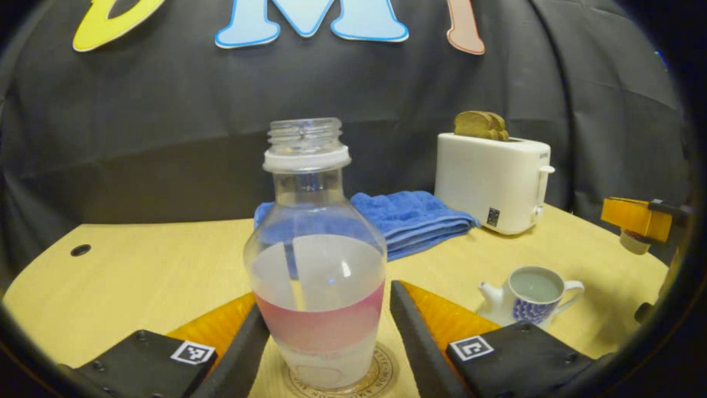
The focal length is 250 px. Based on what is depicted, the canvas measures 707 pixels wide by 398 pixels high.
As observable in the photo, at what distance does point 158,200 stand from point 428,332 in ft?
1.501

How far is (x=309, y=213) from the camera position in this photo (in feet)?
0.244

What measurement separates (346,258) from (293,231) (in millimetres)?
19

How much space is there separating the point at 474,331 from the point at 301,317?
0.065 meters

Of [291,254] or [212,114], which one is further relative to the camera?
[212,114]

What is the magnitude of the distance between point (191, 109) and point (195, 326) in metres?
0.368

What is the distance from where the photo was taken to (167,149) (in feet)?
1.017

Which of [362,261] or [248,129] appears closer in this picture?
[362,261]

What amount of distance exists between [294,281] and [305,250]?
0.012 meters

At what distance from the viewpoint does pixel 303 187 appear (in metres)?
0.072

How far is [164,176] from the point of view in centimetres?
32.4

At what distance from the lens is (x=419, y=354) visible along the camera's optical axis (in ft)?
0.234

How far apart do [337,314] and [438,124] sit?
1.346ft

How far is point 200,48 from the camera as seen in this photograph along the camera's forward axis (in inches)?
10.31

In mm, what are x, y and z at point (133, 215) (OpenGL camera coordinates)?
(-426, -46, -334)

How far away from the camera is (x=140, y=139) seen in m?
0.291

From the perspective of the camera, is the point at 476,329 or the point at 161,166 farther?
the point at 161,166

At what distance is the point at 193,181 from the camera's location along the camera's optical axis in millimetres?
338

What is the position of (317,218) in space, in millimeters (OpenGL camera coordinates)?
(-11, -7, -75)

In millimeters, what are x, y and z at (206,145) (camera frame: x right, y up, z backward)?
(-229, 94, -323)

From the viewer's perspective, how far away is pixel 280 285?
7.0cm
